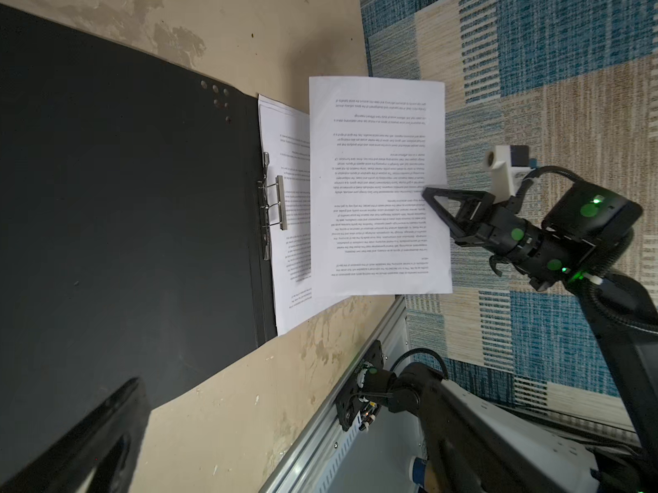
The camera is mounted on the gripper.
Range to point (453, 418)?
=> About 8.3 cm.
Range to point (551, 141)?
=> About 60.2 cm.
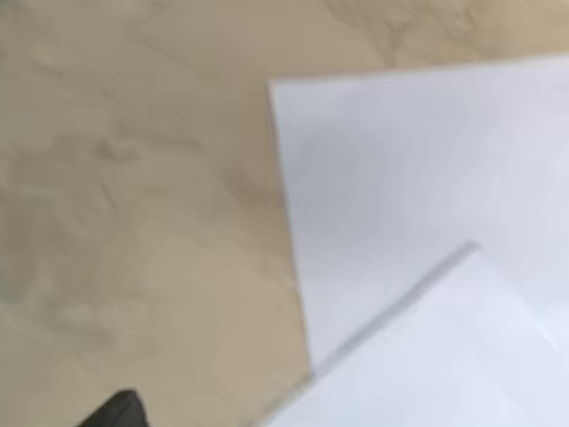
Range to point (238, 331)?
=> About 27.2 cm.
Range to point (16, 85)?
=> About 32.3 cm.
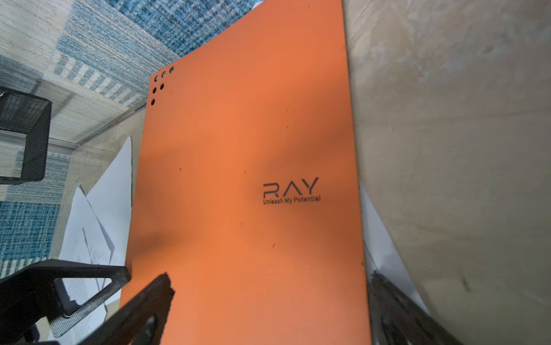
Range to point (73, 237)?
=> About 41.8 cm.
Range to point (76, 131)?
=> About 49.1 cm.
